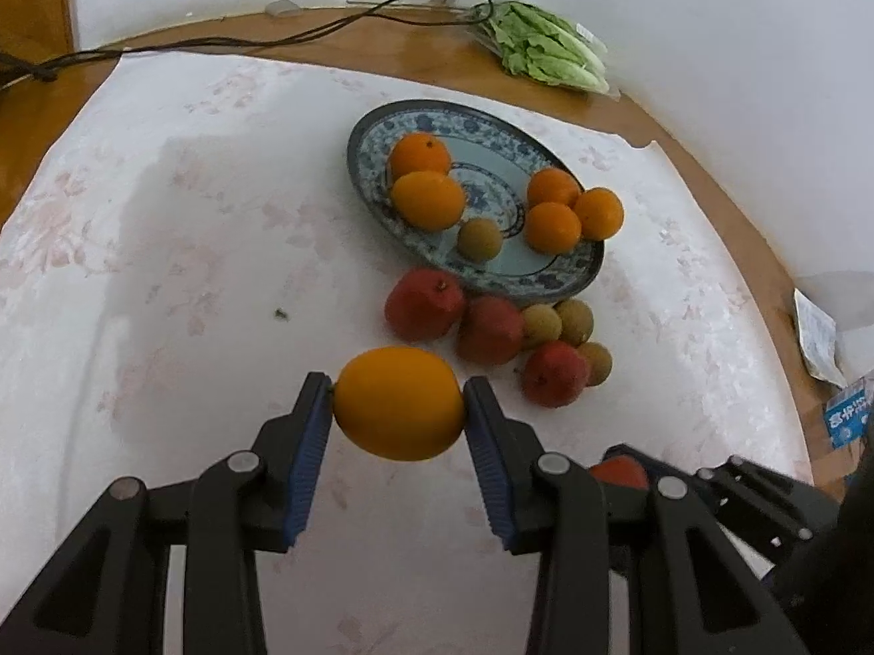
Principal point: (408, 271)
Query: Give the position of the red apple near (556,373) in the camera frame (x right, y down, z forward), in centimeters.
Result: (7.2, 4.1, 17.0)
